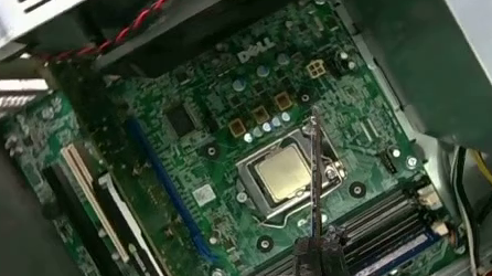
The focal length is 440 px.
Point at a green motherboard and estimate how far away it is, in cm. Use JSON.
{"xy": [202, 147], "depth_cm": 30.4}
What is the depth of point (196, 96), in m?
0.30
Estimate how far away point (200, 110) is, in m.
0.30
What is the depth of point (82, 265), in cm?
29.8
